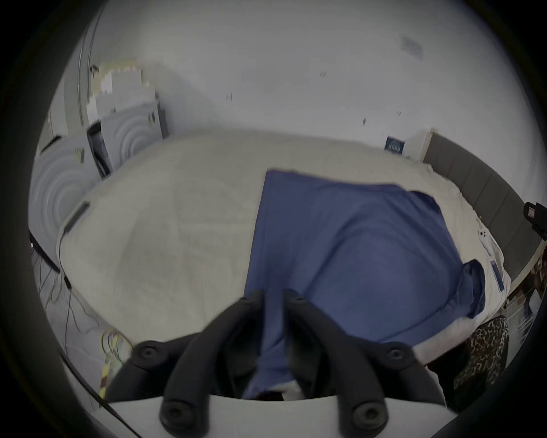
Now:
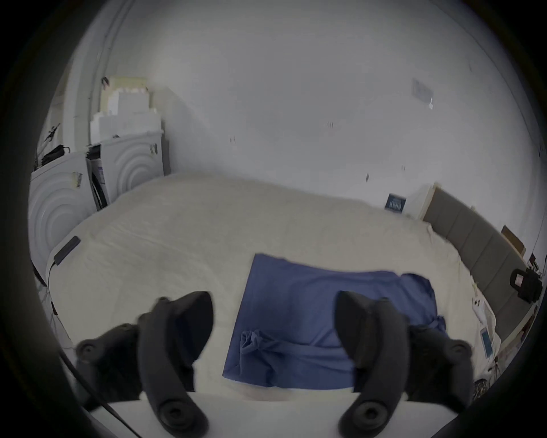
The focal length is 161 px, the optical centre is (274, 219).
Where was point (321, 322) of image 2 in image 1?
[339, 216]
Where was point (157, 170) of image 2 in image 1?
[156, 136]
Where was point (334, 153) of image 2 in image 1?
[329, 98]
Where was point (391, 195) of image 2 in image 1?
[389, 138]
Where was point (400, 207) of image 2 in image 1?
[399, 149]
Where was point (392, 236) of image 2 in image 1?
[393, 167]
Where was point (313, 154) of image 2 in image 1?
[309, 100]
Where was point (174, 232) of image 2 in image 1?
[186, 169]
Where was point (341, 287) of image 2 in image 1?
[351, 193]
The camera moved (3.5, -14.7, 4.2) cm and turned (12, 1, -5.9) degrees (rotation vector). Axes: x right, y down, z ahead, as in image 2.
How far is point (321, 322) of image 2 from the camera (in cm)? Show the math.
Same point in image 1: (339, 216)
Lens distortion: too large to triangulate
Estimated depth ≈ 30.0 cm
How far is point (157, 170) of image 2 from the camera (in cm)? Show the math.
Same point in image 1: (156, 136)
Lens distortion: too large to triangulate
Estimated depth ≈ 102.4 cm
